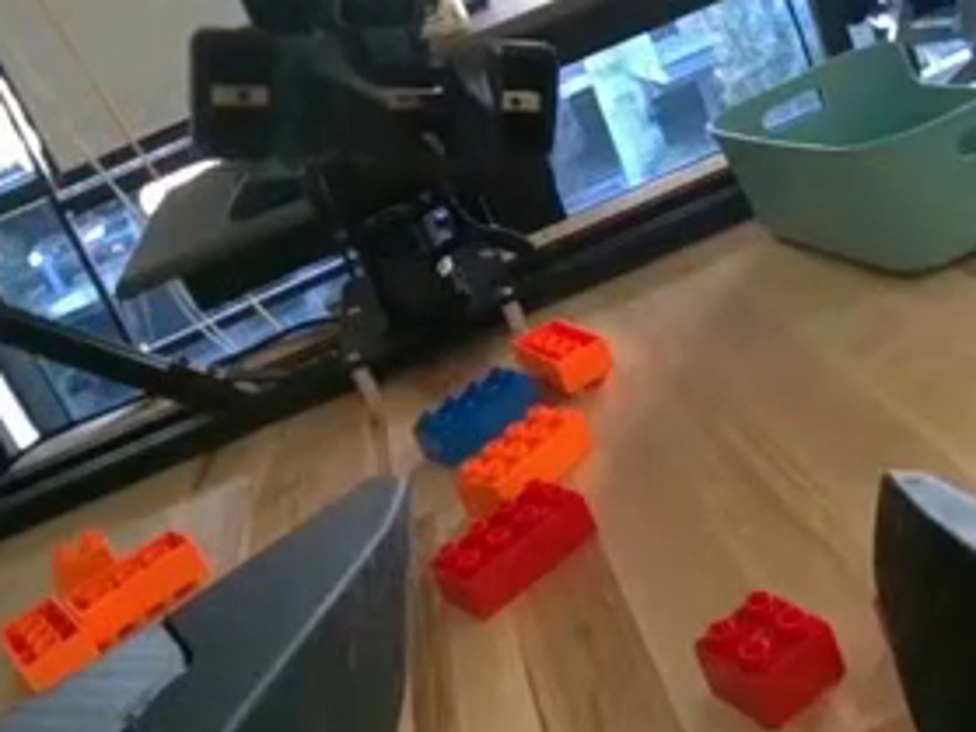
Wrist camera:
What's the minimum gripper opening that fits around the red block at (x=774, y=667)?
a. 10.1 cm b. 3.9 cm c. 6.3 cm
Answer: b. 3.9 cm
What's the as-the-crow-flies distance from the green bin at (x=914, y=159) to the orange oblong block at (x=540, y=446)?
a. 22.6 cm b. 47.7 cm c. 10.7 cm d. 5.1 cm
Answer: a. 22.6 cm
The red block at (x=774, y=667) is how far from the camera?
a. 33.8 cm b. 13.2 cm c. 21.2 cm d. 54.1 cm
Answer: a. 33.8 cm
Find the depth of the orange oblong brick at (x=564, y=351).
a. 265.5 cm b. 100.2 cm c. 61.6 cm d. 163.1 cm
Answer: c. 61.6 cm
